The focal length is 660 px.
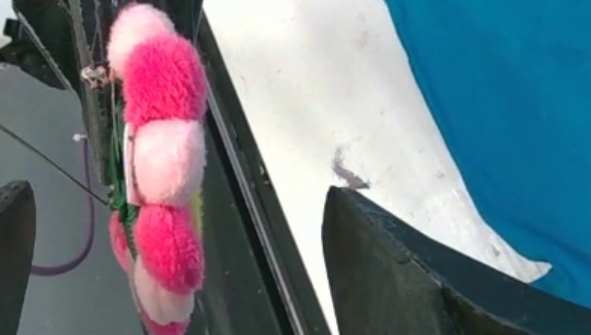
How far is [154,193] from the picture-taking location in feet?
0.36

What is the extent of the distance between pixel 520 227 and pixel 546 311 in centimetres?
26.5

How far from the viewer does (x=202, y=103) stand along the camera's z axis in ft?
0.37

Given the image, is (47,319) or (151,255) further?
(47,319)

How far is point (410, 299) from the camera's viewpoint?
0.313 feet

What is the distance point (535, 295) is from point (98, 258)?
54.7 cm

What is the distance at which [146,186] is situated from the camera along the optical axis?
0.11 m

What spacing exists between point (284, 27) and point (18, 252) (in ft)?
1.23

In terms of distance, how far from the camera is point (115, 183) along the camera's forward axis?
5.43 inches

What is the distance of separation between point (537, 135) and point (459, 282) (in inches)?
10.43

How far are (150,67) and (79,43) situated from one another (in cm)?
3.8

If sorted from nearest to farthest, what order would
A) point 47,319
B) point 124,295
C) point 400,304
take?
point 400,304
point 124,295
point 47,319

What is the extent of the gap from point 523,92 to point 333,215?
23.6 cm

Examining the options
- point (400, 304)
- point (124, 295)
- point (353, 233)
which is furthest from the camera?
point (124, 295)

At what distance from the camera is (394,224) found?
0.12 metres

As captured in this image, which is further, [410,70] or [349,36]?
[349,36]

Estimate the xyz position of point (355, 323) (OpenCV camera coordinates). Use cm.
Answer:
(1.0, 2.8, 12.4)

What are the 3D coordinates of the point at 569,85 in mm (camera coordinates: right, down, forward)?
(128, -40, 332)

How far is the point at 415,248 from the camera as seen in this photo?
107 mm

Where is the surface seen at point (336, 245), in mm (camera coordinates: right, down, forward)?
(8, 15, 137)

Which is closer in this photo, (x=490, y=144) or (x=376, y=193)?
(x=490, y=144)

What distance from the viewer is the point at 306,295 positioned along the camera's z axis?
422 mm

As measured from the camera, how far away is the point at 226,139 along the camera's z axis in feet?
1.65
